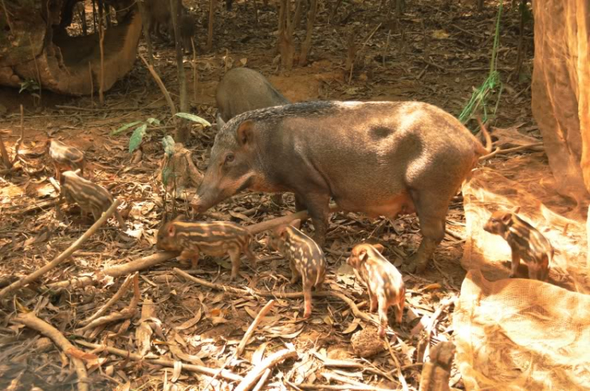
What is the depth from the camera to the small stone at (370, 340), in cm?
432.8
